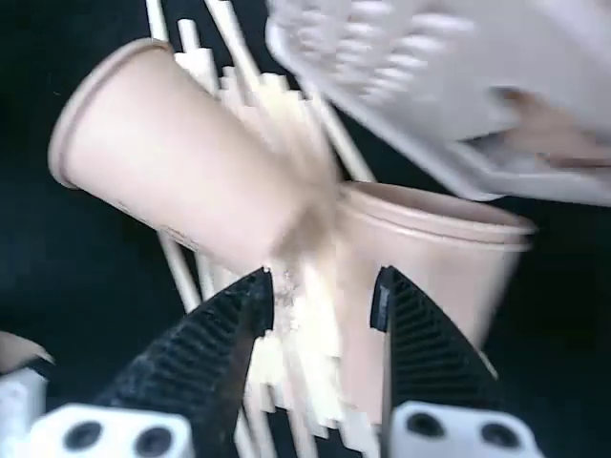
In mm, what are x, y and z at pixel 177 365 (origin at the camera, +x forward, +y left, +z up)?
(93, 30, -30)

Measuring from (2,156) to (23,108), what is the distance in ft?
0.094

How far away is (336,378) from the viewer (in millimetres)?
245

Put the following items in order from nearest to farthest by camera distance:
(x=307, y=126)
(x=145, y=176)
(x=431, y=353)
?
(x=431, y=353) → (x=145, y=176) → (x=307, y=126)

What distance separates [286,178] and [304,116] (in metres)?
0.064

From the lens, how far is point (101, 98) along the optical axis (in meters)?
0.153

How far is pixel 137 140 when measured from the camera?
157 mm

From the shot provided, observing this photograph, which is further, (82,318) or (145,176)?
(82,318)

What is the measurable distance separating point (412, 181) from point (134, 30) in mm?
167

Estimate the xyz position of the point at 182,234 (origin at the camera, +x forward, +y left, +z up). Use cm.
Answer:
(17.2, 5.3, -0.2)

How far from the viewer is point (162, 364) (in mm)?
93

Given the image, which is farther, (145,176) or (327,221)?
(327,221)

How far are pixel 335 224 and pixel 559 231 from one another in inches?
4.88

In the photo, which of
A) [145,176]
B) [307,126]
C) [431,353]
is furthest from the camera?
[307,126]

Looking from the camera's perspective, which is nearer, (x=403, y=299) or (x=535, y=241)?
(x=403, y=299)

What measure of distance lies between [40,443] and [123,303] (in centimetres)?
18.4

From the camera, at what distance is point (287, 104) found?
0.227 m

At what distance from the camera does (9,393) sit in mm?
230

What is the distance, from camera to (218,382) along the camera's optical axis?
8.9 centimetres

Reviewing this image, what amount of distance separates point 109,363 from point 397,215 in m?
0.187

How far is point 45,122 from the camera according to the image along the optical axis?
23.2 centimetres

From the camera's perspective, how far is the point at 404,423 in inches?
2.98

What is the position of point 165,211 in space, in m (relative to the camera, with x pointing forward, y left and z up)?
(0.166, 0.058, 0.007)
